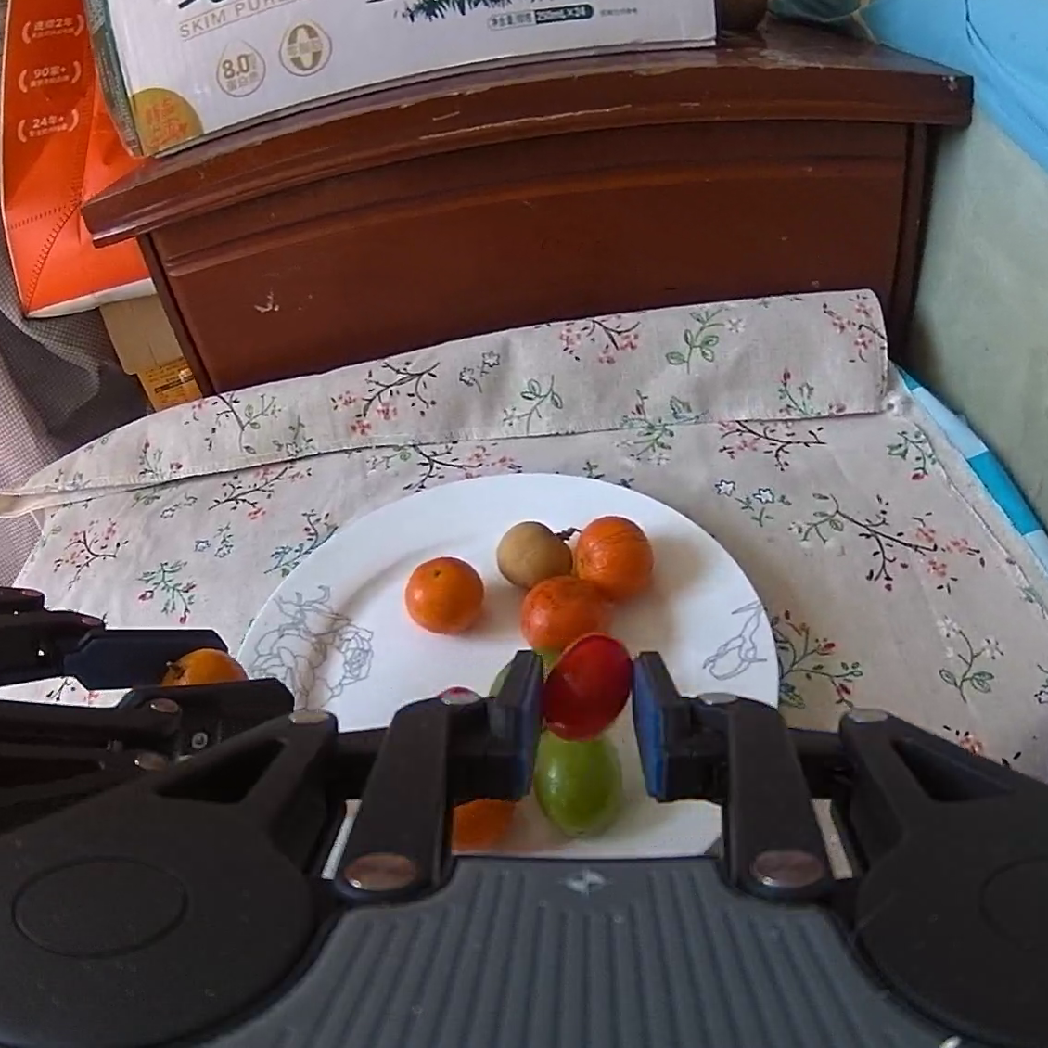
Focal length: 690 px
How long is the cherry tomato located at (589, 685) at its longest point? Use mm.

23 millimeters

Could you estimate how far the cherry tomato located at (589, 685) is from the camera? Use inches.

5.4 inches

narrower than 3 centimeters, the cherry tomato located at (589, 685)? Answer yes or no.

yes

